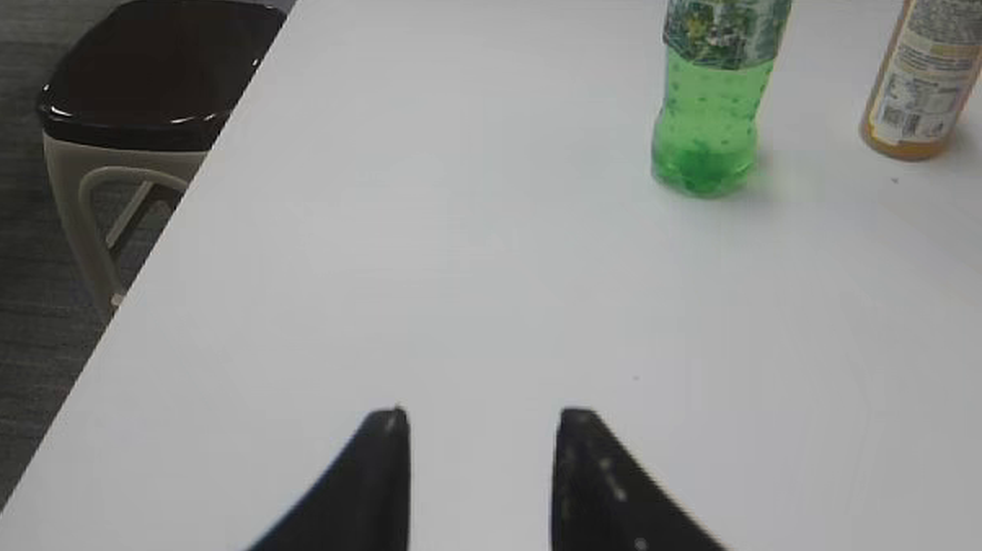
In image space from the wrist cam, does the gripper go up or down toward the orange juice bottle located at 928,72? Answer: Up.
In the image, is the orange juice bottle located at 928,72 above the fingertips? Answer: Yes.
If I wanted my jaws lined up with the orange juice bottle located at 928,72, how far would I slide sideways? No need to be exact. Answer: Right: 25 cm.
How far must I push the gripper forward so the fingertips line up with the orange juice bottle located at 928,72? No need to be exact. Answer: About 36 cm.
